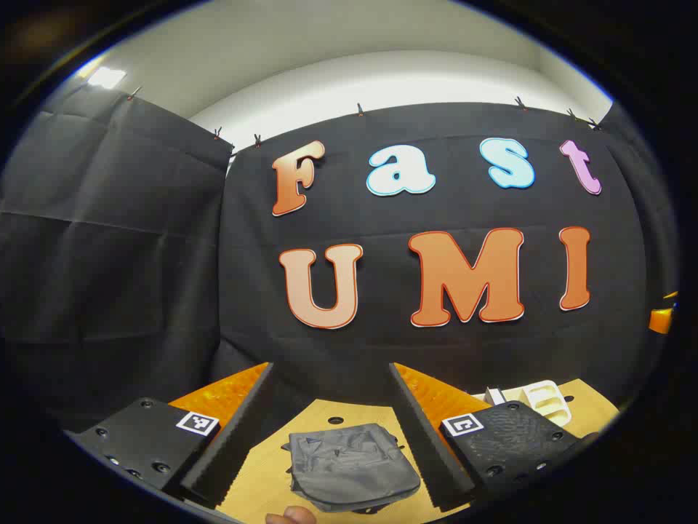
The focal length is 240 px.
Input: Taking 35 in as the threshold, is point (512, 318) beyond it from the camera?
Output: Nope.
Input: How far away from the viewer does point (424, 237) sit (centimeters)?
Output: About 66.4 cm.
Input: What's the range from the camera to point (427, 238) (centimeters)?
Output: About 66.0 cm.
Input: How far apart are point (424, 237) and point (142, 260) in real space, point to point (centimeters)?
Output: About 97.3 cm.
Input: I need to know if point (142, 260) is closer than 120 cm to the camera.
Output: Yep.
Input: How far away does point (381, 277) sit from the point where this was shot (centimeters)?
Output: About 71.3 cm.
